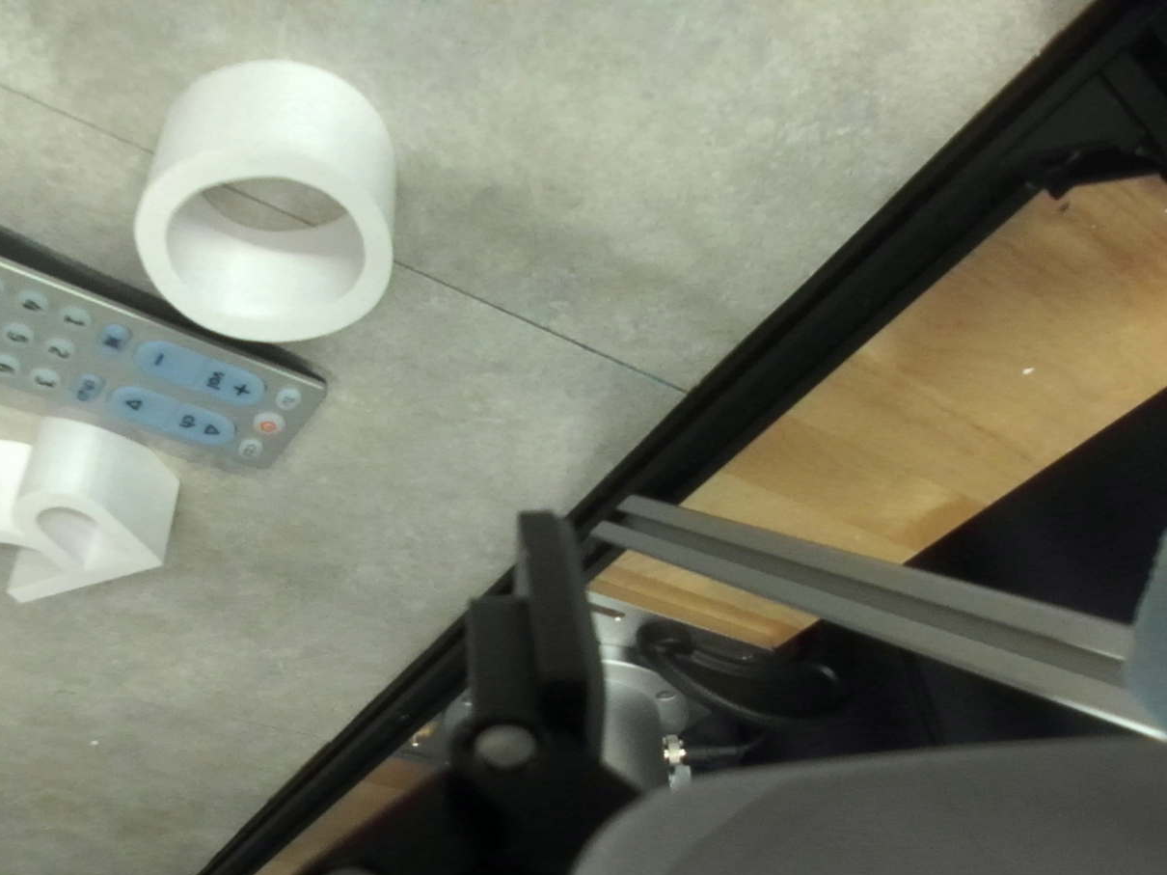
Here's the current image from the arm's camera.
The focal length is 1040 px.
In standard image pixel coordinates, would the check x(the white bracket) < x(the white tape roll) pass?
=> yes
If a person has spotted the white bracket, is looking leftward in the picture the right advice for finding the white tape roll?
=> no
